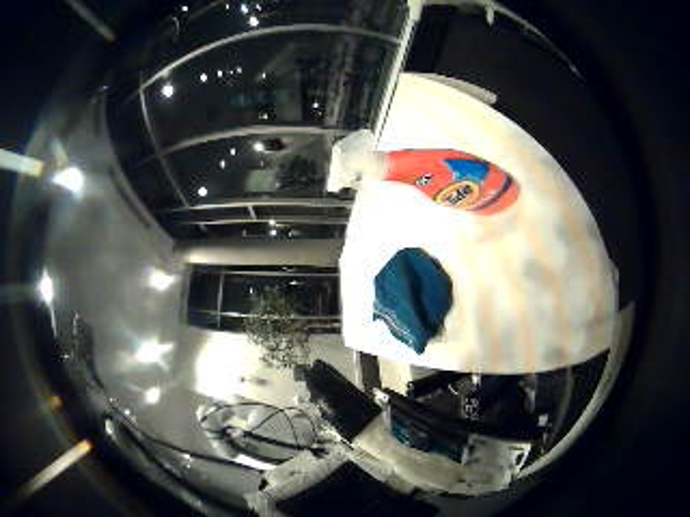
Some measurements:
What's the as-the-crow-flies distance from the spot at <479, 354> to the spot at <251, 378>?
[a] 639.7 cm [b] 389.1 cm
b

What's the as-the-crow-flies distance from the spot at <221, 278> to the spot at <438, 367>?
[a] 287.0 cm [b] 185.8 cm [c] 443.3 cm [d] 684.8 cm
c

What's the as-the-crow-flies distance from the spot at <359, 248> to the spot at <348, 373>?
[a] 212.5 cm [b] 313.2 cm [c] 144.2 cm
b

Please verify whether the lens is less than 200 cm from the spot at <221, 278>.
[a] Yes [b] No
b

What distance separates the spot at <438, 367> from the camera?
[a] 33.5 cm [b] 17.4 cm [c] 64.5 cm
a

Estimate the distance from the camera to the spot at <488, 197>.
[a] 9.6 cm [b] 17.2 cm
b

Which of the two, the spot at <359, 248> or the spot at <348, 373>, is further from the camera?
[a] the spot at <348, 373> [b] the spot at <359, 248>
a

